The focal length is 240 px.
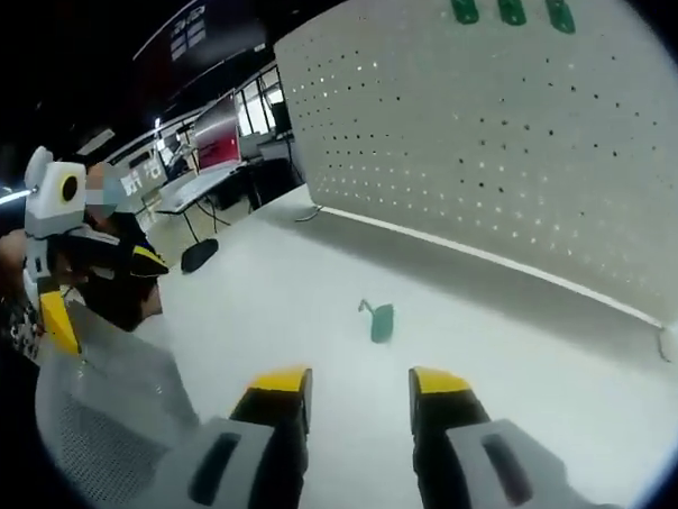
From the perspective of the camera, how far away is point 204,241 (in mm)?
474

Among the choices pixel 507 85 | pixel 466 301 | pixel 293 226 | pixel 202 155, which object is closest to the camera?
pixel 507 85

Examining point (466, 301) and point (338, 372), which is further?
point (466, 301)

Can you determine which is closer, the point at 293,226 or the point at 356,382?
the point at 356,382

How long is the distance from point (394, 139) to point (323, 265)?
0.659 feet

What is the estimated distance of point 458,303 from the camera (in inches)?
9.15

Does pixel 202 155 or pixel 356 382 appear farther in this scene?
pixel 202 155

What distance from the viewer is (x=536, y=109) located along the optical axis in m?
0.134

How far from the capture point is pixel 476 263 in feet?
0.900

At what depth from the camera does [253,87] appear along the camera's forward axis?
4690 mm

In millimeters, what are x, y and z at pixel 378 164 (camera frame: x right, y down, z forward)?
(56, -131, 325)

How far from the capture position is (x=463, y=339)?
0.197 m

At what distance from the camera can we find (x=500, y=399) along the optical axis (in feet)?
0.449

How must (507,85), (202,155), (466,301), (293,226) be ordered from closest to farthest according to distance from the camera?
(507,85)
(466,301)
(293,226)
(202,155)

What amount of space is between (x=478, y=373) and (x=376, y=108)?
0.327 m

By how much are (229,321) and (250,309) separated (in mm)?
35

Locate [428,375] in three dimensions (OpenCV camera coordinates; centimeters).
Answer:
(3.7, 5.1, 8.5)

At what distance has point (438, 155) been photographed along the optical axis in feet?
0.823

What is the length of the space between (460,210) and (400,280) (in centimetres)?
11.9

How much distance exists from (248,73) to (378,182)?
616.3 cm

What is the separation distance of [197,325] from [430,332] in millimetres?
311

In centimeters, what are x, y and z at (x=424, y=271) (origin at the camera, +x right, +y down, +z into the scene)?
(10.8, 2.1, 28.7)

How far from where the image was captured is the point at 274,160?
2.466 meters
